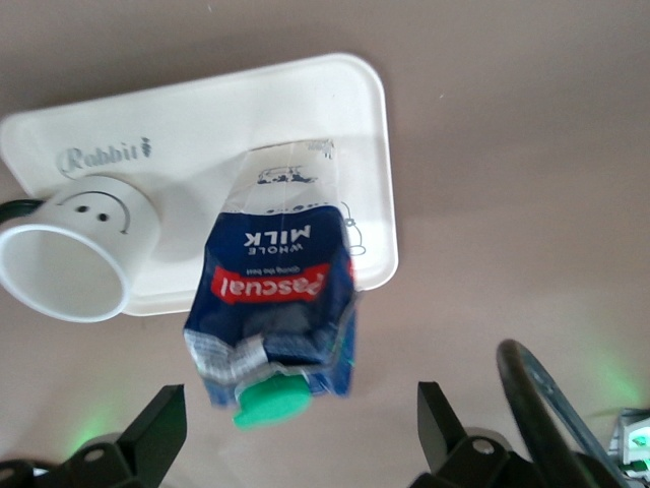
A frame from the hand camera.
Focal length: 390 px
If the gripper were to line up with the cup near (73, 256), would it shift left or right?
Left.
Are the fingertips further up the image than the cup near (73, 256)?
No.
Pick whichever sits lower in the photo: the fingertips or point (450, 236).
The fingertips.
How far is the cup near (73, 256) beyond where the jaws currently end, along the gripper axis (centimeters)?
16.8cm.
